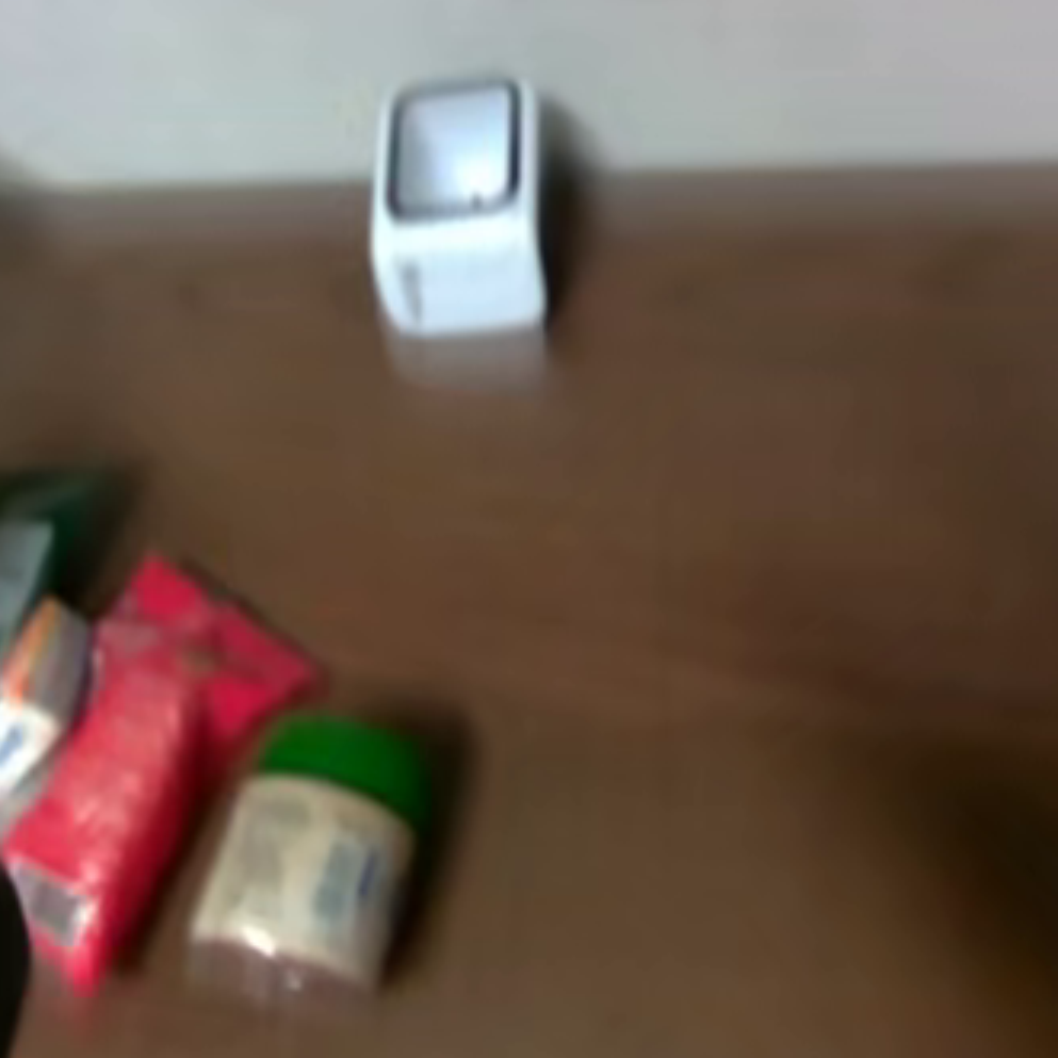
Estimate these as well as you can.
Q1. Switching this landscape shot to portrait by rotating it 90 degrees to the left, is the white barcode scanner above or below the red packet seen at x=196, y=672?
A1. Above.

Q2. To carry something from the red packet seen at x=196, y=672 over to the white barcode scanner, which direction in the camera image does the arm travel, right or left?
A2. Right.

